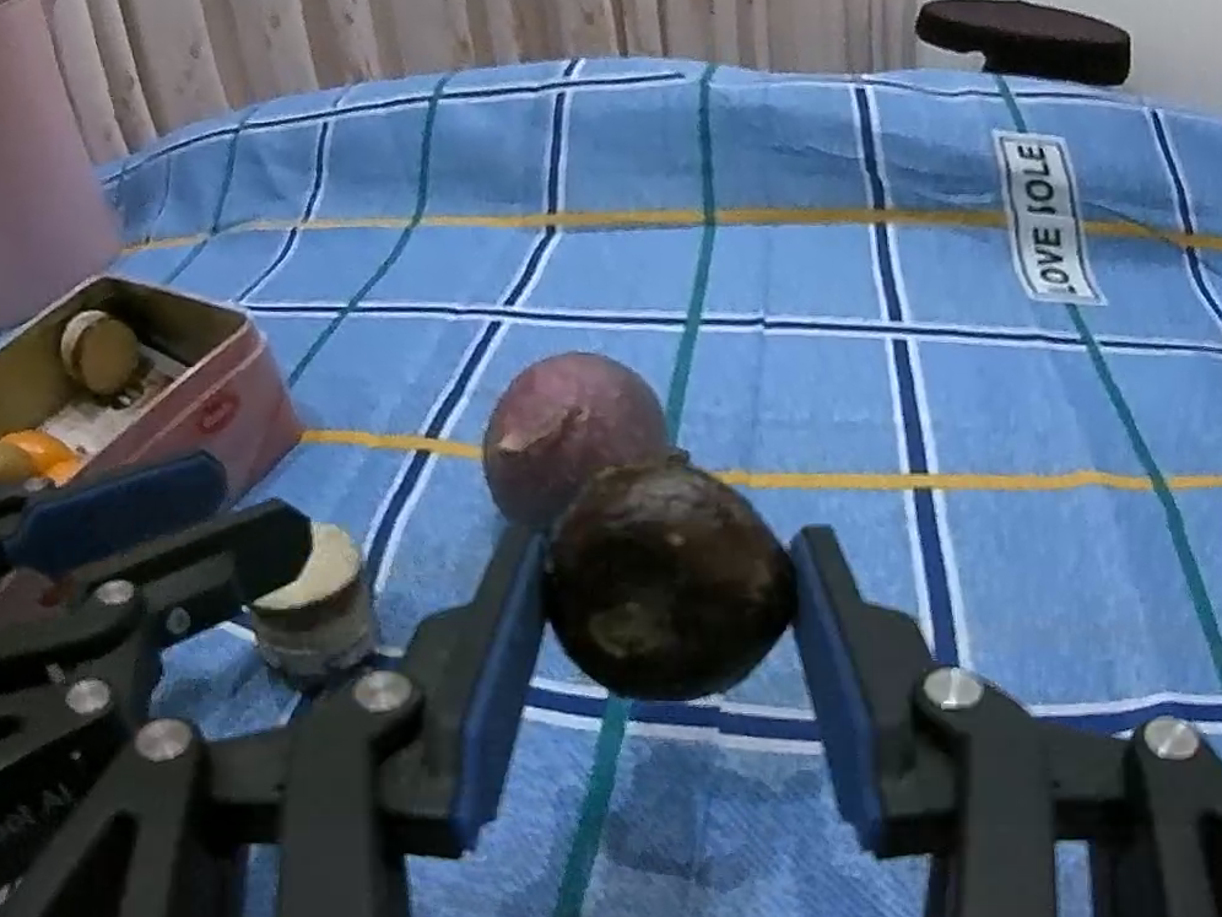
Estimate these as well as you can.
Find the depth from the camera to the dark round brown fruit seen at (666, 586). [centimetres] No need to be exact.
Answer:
11 cm
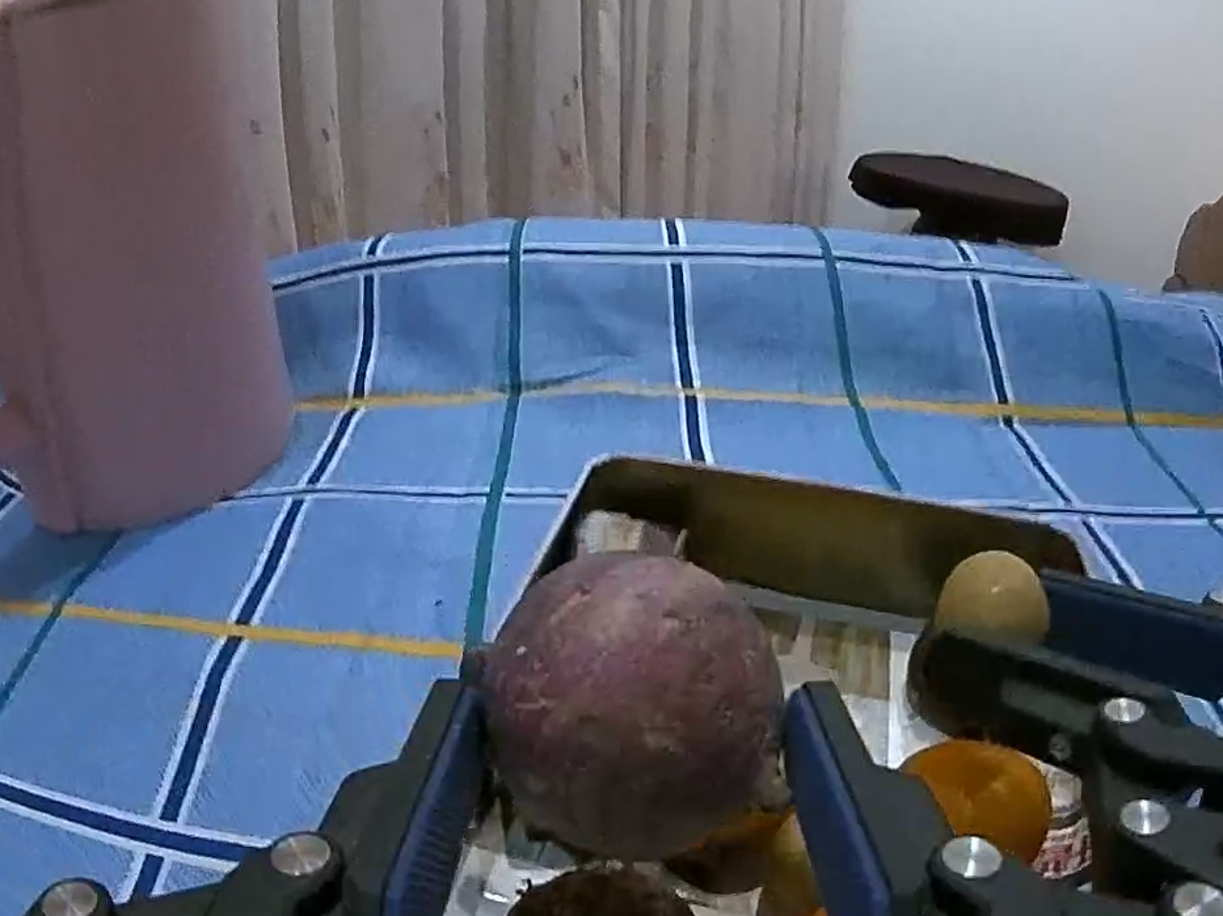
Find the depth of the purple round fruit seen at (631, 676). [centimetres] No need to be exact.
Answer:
10 cm
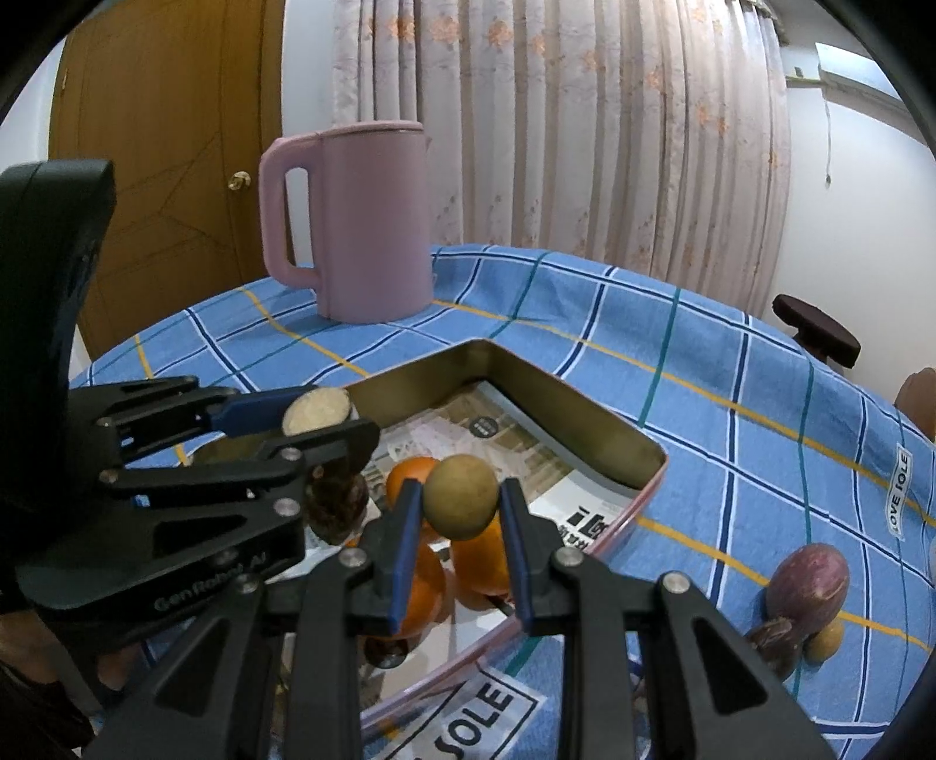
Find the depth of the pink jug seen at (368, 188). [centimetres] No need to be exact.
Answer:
29 cm
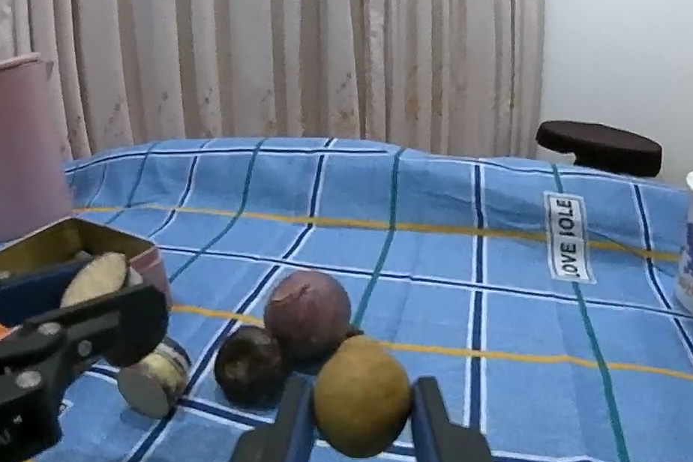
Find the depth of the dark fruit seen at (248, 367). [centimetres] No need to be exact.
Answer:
22 cm
